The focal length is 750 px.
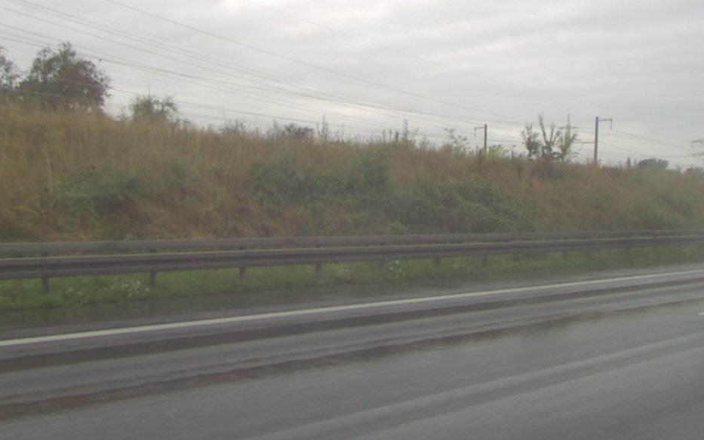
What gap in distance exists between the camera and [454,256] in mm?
19973

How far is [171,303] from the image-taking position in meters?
13.0

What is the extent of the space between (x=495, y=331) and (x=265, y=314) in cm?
317

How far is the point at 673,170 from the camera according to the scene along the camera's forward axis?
47.7m

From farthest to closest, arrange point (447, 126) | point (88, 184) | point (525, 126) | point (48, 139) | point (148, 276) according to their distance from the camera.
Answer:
point (525, 126), point (447, 126), point (48, 139), point (88, 184), point (148, 276)

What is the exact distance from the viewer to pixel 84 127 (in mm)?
19820

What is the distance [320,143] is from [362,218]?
5666mm

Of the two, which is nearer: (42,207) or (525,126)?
(42,207)

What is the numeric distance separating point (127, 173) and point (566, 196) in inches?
811

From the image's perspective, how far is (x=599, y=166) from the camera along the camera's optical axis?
38.2 m

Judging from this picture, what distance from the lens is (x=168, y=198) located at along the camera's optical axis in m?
18.5

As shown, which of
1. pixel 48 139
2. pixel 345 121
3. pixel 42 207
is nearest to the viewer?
pixel 42 207

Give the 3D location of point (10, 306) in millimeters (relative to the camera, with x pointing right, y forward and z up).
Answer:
(-5123, 10985, -1253)

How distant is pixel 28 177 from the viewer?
16.6 meters

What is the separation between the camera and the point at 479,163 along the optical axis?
32.5m

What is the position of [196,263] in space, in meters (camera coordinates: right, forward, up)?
(-2.82, 13.47, -0.77)

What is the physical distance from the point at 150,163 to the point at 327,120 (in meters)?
10.6

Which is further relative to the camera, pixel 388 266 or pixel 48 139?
pixel 48 139

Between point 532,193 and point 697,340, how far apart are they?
2308 centimetres

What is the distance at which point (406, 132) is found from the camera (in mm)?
30634

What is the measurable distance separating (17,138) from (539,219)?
59.0 ft

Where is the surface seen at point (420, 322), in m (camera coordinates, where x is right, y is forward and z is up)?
(0.88, 9.92, -1.30)

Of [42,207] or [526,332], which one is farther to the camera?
[42,207]
